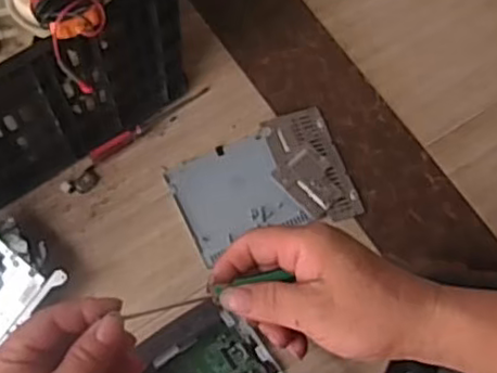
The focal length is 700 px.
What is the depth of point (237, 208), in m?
0.99
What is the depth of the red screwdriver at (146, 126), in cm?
102.1
